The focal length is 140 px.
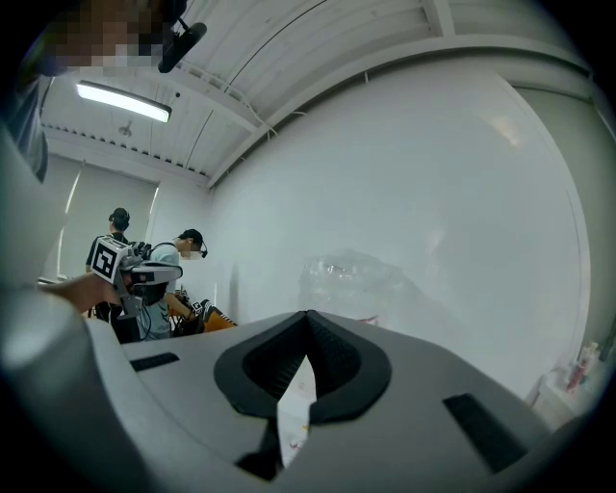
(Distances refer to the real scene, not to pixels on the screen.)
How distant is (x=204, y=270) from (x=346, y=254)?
224.0 centimetres

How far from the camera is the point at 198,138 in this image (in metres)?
1.41

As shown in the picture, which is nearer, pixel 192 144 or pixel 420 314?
pixel 420 314

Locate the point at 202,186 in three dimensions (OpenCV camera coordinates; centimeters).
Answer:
(-205.8, -110.8, 231.6)

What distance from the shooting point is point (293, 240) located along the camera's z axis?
0.90 m

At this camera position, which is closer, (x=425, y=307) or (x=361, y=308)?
(x=425, y=307)

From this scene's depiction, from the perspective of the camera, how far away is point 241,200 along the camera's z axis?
150.3cm

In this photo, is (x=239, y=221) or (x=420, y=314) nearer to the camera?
(x=420, y=314)

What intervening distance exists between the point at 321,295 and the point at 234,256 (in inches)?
41.34

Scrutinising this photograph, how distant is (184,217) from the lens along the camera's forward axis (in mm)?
2068

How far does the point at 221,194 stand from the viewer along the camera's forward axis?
6.714ft

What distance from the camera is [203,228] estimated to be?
2310 millimetres

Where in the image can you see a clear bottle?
(356, 280)

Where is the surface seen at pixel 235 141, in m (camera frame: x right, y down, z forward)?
(-0.993, -1.373, 1.578)

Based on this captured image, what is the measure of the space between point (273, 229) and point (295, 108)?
1.14 m

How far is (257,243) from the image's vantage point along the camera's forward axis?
1132 millimetres

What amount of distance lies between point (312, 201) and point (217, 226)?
66.70 inches

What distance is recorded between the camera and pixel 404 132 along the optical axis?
0.55m
